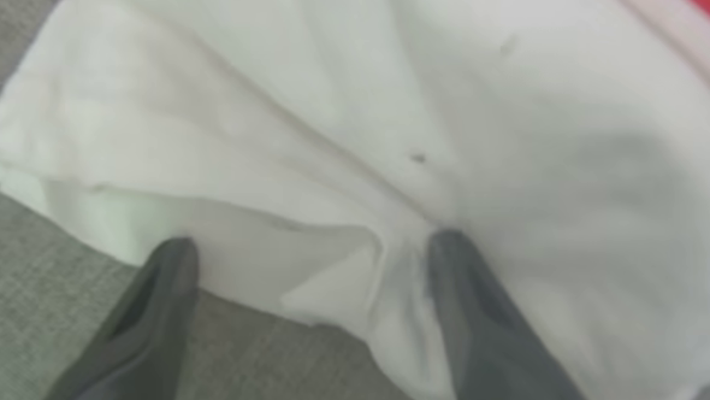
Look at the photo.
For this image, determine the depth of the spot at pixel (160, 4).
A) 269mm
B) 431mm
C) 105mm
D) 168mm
C
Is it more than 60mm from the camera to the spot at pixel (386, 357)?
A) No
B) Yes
B
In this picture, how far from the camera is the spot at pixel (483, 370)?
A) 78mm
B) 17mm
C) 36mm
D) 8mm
A
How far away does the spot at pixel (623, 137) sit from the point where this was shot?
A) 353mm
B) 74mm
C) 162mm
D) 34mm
B
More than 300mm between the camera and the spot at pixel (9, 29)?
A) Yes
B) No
B
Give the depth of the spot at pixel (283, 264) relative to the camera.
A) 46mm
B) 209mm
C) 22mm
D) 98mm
D
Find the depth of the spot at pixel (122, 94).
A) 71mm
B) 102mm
B
